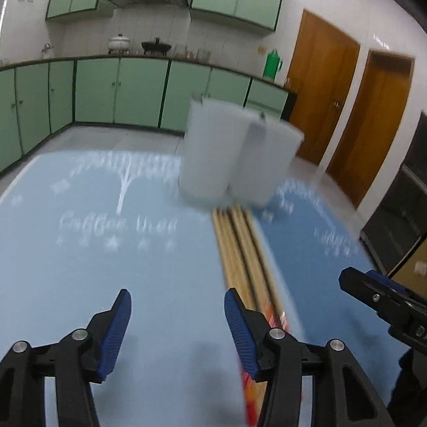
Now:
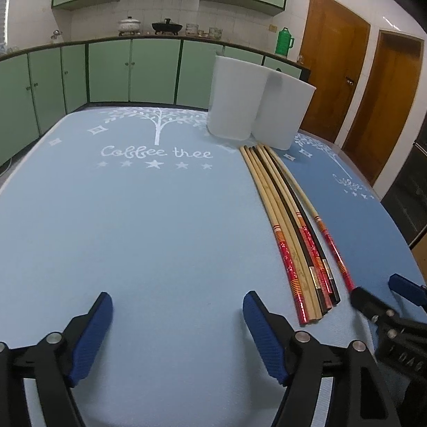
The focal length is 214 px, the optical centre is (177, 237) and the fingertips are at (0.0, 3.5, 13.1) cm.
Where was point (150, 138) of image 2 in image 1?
[113, 202]
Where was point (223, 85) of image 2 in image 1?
[197, 139]
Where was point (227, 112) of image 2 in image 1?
[201, 167]
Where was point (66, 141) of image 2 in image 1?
[27, 202]
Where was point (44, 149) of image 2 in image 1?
[6, 211]
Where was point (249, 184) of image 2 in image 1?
[215, 267]
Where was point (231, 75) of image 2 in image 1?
[207, 127]
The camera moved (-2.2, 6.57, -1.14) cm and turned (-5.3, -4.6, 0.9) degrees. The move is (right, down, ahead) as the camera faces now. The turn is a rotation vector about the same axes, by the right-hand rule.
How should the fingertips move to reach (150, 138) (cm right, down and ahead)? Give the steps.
Match in image 1: (113, 202)
Lens distortion: too large to triangulate
Estimated depth ≈ 25.9 cm
Right of the camera ≈ -3.6 cm
Down from the camera ≈ -13.0 cm
Offset = (right, down, depth) - fingertips = (-3.6, -13.0, 25.9) - (0.0, 3.5, 13.1) = (-3.6, -16.5, 12.8) cm
Would the fingertips close on that exact spot? no
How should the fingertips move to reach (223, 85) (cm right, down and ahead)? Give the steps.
Match in image 1: (197, 139)
Lens distortion: too large to triangulate
Estimated depth ≈ 22.4 cm
Right of the camera ≈ 6.1 cm
Down from the camera ≈ -19.9 cm
Offset = (right, down, depth) - fingertips = (6.1, -19.9, 22.4) - (0.0, 3.5, 13.1) = (6.1, -23.4, 9.3) cm
Would the fingertips close on that exact spot? no
